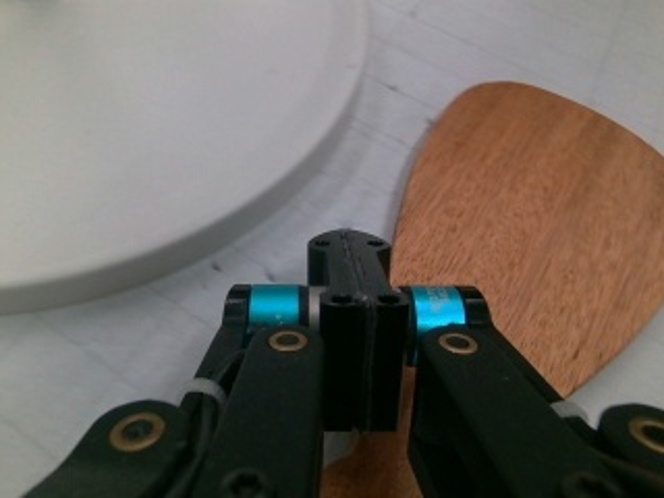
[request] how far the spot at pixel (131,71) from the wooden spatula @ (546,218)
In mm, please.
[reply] 124 millimeters
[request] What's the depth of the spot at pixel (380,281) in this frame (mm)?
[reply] 79 millimeters
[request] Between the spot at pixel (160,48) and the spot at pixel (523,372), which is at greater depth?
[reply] The spot at pixel (160,48)
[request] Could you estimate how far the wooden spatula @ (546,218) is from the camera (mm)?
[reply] 130 millimeters
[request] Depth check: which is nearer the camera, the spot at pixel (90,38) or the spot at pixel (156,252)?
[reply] The spot at pixel (156,252)
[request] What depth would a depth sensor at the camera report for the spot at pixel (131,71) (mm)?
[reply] 122 millimeters
